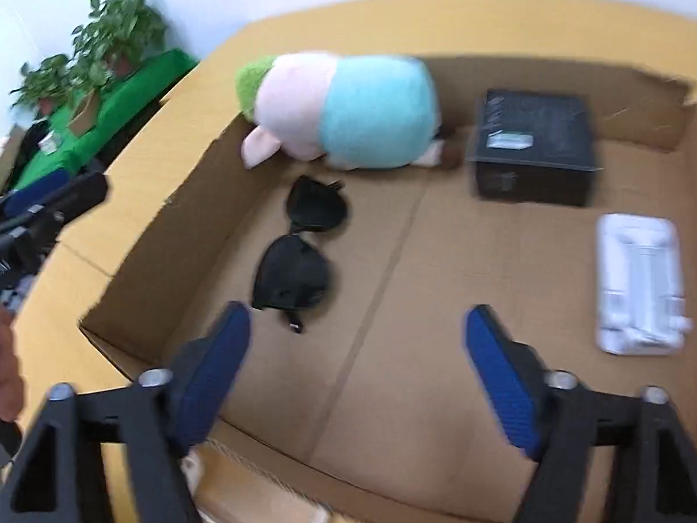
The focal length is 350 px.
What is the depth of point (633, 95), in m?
0.24
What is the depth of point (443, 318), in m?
0.23
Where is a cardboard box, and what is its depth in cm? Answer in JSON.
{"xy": [369, 415], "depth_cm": 20.5}
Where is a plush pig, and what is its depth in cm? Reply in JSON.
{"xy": [362, 111], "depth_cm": 28.4}
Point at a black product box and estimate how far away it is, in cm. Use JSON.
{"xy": [532, 150], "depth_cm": 24.8}
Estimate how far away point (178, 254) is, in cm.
28.6
